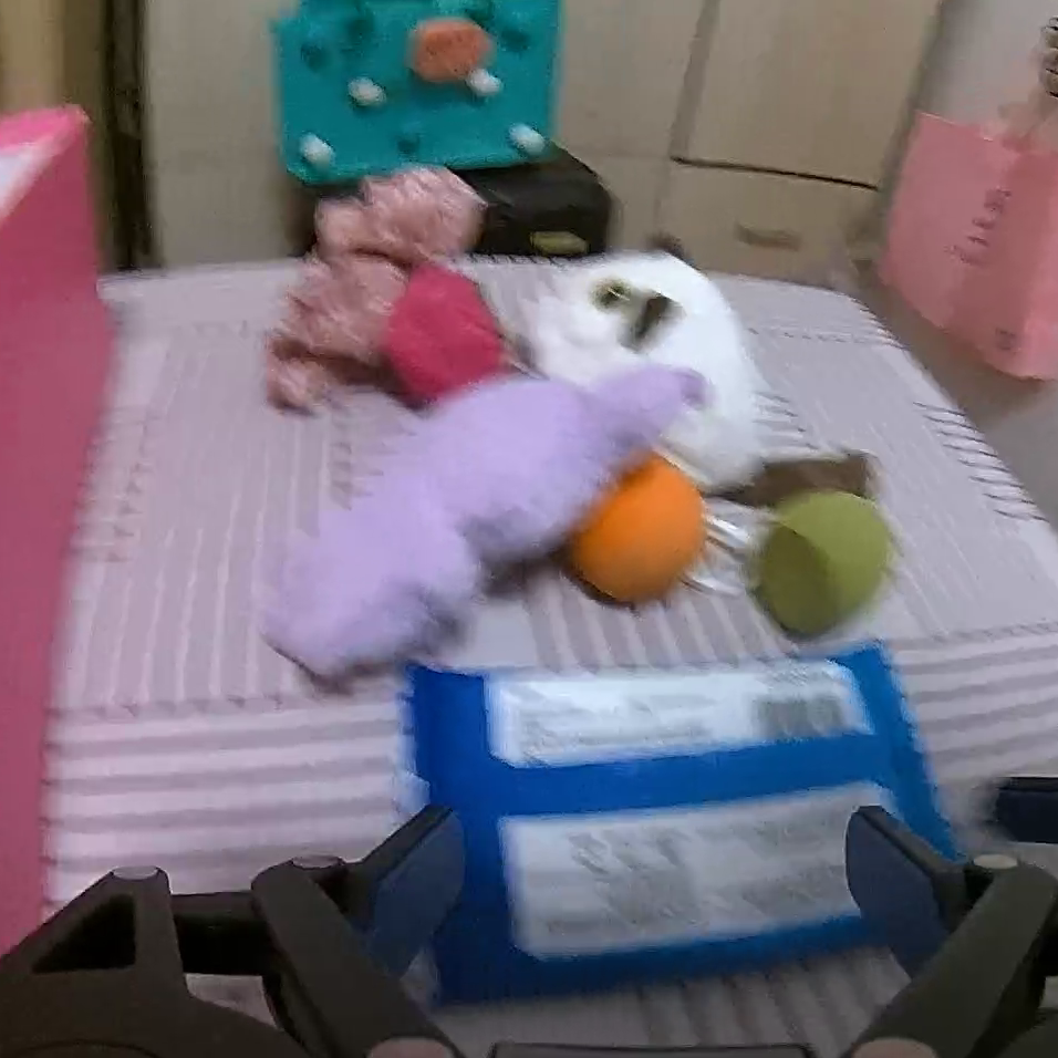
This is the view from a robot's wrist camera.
To switch this shot from landscape to portrait, suppose you rotate it a quarter turn to the right, clockwise. Would the purple plush toy then sit below or above the blue packet @ (647, 821)?
Answer: Above
Measuring distance in pixels from the image's bottom edge, which of the blue packet @ (647, 821) or the purple plush toy is closer?
Answer: The blue packet
Which way could the blue packet @ (647, 821) slide in the image and risk hitting the purple plush toy, left or right?
Answer: Left
